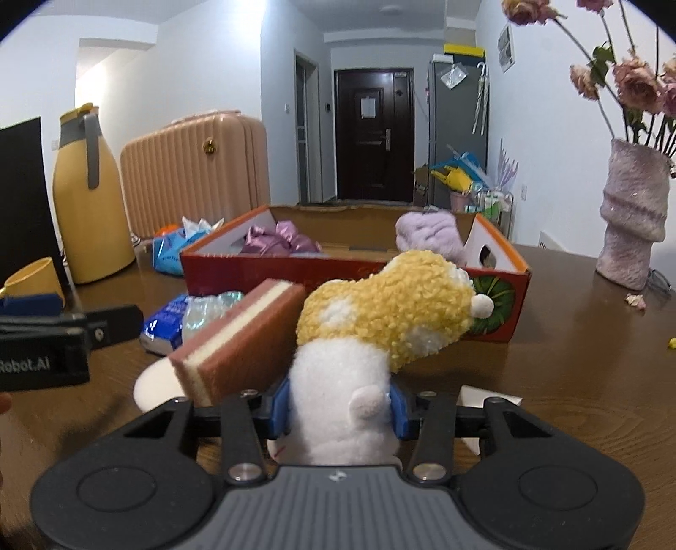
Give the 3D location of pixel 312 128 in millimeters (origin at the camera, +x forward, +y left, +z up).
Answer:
(3568, 340, 2261)

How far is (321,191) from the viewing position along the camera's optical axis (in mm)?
4193

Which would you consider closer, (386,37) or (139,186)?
(139,186)

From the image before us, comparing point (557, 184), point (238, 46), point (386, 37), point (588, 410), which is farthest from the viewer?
point (386, 37)

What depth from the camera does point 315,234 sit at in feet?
1.596

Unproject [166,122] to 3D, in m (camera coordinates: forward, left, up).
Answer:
(2.524, 1.806, 1.915)

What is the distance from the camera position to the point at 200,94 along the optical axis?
7.629 ft

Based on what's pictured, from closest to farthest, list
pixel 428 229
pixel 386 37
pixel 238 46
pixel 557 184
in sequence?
pixel 428 229 → pixel 557 184 → pixel 238 46 → pixel 386 37

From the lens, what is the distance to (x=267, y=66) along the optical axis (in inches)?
88.05

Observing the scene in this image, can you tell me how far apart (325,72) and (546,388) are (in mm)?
4833

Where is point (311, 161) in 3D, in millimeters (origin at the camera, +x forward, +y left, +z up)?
(3696, 348, 1824)

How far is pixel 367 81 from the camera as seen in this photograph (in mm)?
3781

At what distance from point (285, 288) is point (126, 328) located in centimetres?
10.7

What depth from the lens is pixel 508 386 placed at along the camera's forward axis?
8.50 inches

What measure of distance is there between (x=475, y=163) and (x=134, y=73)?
149.98 inches

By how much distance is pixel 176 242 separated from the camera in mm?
443

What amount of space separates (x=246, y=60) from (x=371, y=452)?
3125 millimetres

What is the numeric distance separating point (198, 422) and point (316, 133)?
4.249 meters

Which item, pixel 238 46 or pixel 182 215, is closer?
pixel 182 215

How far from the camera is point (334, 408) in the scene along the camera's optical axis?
0.109m

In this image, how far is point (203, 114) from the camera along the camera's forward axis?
50.3cm

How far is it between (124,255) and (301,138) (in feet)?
11.481

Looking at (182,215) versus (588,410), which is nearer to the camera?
(588,410)
